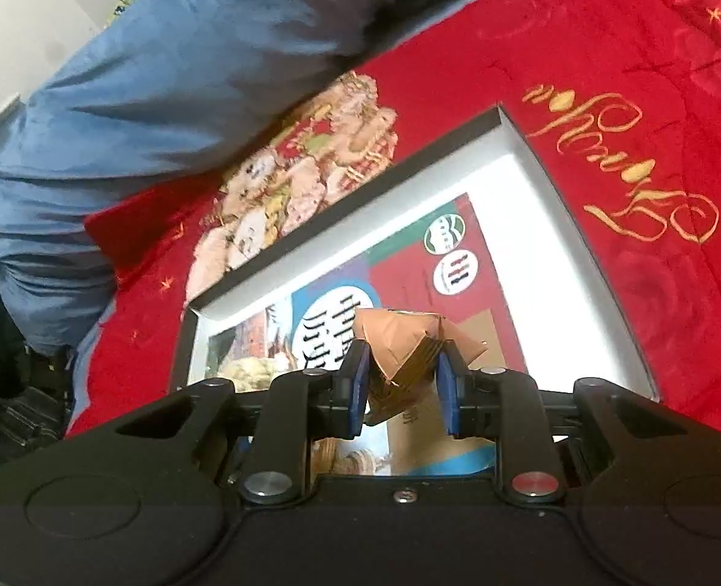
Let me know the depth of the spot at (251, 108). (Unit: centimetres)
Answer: 54.9 centimetres
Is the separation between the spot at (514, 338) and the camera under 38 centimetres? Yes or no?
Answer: yes
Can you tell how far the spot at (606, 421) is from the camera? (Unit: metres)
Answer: 0.070 metres
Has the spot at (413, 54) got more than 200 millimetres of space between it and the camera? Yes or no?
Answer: yes
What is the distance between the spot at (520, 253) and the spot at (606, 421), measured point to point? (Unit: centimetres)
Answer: 18.9 centimetres
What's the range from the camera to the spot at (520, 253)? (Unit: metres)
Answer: 0.247 metres
